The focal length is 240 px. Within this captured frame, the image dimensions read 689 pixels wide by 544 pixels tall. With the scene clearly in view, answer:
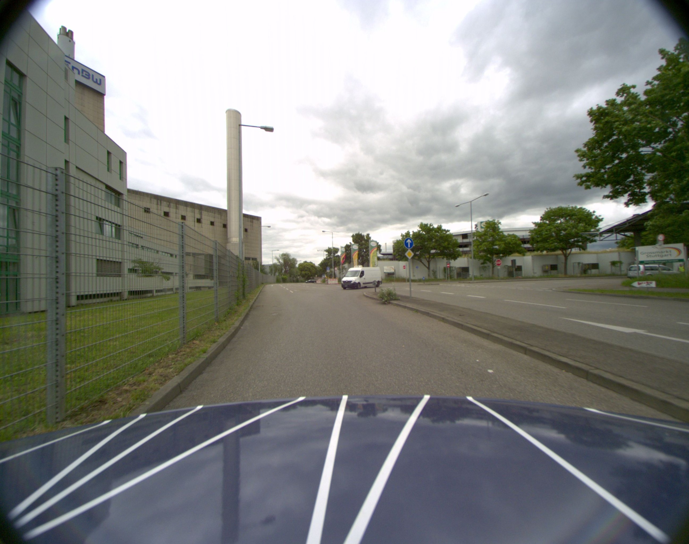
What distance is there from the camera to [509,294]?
56.8 ft

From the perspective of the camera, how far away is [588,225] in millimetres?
41990

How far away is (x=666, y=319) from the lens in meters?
7.35

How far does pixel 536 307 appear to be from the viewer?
10.3 meters

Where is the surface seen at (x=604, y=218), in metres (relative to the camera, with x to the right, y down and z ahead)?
(43.51, -9.53, 40.77)

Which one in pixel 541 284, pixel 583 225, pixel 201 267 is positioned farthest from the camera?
pixel 583 225

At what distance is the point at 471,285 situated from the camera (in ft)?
91.3

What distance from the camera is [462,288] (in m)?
24.4

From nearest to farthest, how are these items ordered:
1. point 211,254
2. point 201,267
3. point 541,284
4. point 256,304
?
point 201,267
point 211,254
point 256,304
point 541,284

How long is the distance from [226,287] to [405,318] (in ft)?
22.2

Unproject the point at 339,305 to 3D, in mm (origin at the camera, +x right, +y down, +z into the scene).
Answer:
(-330, 1704, 13537)

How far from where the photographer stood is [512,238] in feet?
137

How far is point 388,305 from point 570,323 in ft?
21.7

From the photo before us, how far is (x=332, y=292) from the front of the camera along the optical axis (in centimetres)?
2279

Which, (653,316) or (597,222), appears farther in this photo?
(597,222)

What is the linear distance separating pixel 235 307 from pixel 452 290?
17919 millimetres

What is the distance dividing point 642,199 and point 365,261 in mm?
41397

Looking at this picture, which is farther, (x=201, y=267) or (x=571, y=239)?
(x=571, y=239)

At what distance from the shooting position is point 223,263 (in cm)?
849

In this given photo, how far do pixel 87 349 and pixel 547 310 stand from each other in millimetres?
14042

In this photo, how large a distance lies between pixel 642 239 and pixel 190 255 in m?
63.9

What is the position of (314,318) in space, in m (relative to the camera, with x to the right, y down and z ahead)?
(-1.22, 1.69, 9.24)

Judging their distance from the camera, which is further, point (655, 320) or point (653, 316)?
point (653, 316)
